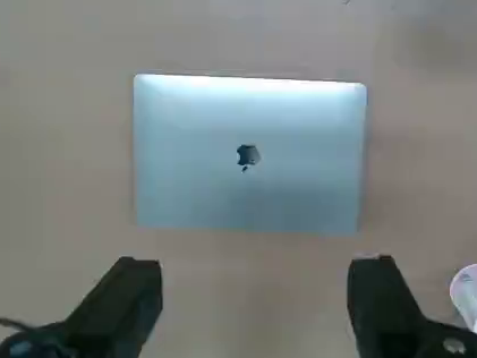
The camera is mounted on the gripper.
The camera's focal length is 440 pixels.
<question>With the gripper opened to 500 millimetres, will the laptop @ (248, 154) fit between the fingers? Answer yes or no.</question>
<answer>yes</answer>
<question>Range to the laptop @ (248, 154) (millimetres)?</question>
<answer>About 589 millimetres.</answer>
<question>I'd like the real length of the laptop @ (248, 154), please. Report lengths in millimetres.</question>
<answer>Maybe 310 millimetres.</answer>
